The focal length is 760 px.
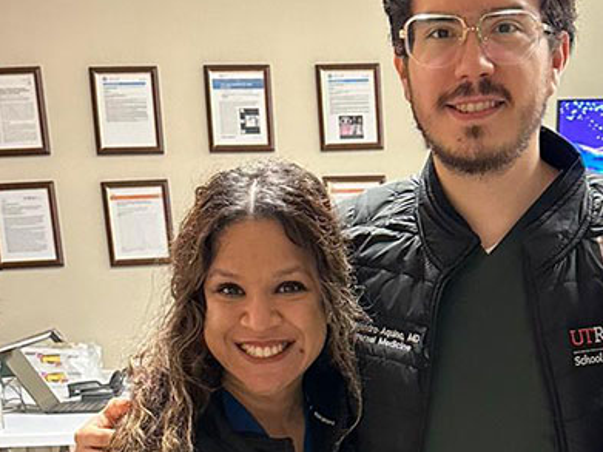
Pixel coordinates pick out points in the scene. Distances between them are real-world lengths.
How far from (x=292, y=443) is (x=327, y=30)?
2565mm

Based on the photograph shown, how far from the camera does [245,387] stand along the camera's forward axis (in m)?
1.33

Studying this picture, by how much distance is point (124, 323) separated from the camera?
11.9 feet

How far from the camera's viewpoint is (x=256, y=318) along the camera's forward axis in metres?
1.24

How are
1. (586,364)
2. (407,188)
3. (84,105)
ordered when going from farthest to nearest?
1. (84,105)
2. (407,188)
3. (586,364)

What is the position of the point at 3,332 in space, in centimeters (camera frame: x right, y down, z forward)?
(-129, 48, 361)

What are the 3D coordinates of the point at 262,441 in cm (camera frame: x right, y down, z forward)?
(-6, 35, 125)

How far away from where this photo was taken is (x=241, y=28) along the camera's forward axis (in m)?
3.50

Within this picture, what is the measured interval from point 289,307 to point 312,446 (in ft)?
0.87

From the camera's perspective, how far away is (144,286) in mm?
3601

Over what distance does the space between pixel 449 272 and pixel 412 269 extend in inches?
3.2

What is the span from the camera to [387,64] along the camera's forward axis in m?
3.52

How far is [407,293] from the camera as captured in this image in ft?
4.37

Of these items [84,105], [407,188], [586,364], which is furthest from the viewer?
[84,105]

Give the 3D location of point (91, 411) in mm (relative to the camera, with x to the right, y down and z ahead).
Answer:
(-749, 677, 2910)

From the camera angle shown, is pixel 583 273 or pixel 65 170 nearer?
pixel 583 273

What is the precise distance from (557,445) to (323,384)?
43 cm

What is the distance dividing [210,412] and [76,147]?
247 cm

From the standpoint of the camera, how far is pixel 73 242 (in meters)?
3.58

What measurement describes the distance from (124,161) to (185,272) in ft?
7.69

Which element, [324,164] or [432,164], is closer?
[432,164]

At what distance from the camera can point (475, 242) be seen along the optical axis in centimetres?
130

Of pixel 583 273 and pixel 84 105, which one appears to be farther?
pixel 84 105
